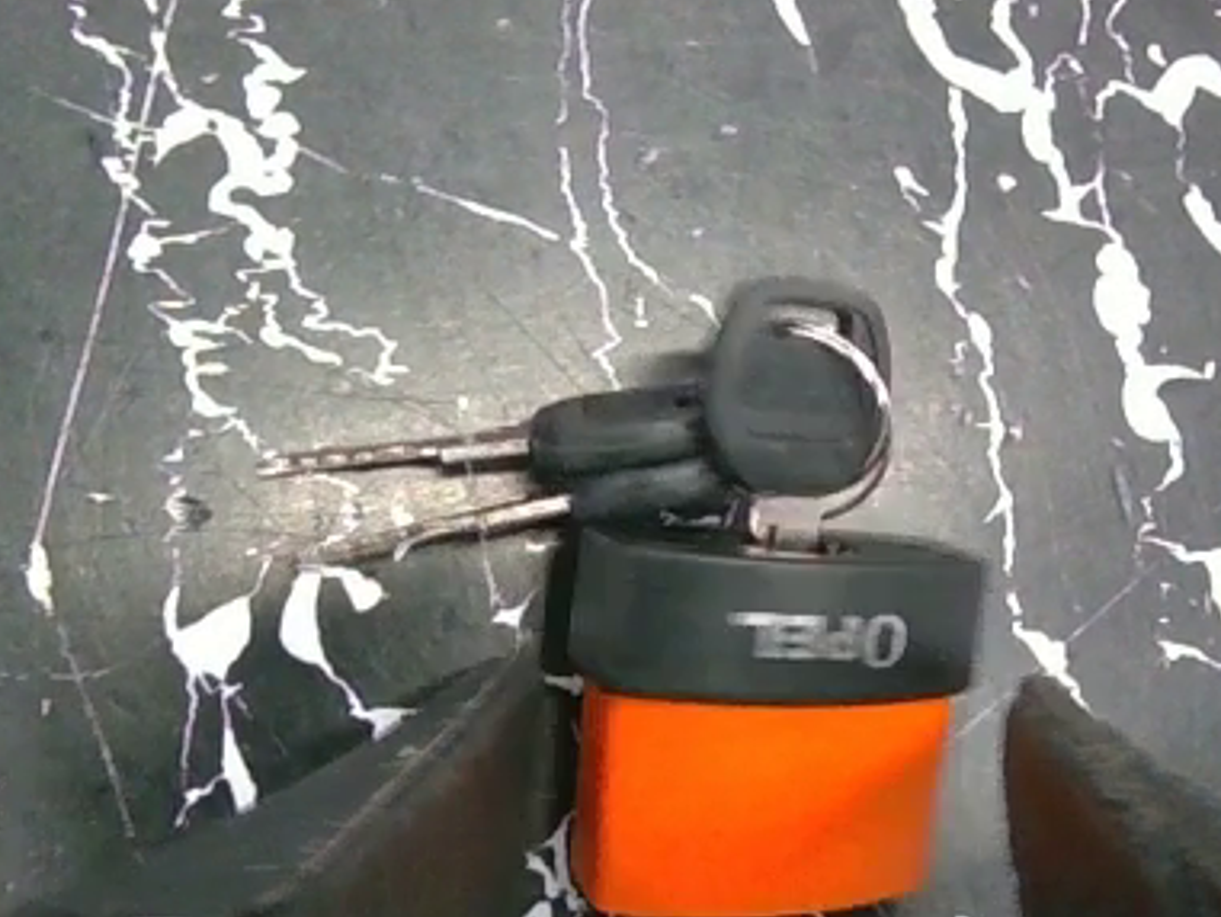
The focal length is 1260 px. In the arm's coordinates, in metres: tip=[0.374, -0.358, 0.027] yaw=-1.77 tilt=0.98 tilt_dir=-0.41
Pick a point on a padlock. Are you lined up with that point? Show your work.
Padlock: at (770, 690)
Going straight down, the gripper lands at: (762, 700)
Offset right in the image ≈ -0.003 m
Offset up in the image ≈ 0.001 m
Image right, in the arm's axes = (cos(yaw), sin(yaw)) = (cos(-1.77), sin(-1.77)) = (-0.198, -0.980)
Image up, in the arm's axes = (-sin(yaw), cos(yaw)) = (0.980, -0.198)
Move = offset right · image right + offset up · image up = -0.003 · (-0.198, -0.980) + 0.001 · (0.980, -0.198) = (0.002, 0.003) m
Target = tip + move = (0.374, -0.358) + (0.002, 0.003) = (0.376, -0.355) m
Distance to move = √(0.002² + 0.003²) = 0.004 m
Lined up (within 0.02 m)? 0.004 < 0.02, so yes
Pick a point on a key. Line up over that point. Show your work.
Key: at (632, 428)
Going straight down, the gripper lands at: (762, 700)
Offset right in the image ≈ -0.017 m
Offset up in the image ≈ 0.031 m
Image right, in the arm's axes = (cos(yaw), sin(yaw)) = (cos(-1.77), sin(-1.77)) = (-0.198, -0.980)
Image up, in the arm's axes = (-sin(yaw), cos(yaw)) = (0.980, -0.198)
Move = offset right · image right + offset up · image up = -0.017 · (-0.198, -0.980) + 0.031 · (0.980, -0.198) = (0.034, 0.011) m
Target = tip + move = (0.374, -0.358) + (0.034, 0.011) = (0.408, -0.347) m
Distance to move = √(0.034² + 0.011²) = 0.036 m
Lined up to begin with (within 0.02 m)? 0.036 ≥ 0.02, so no
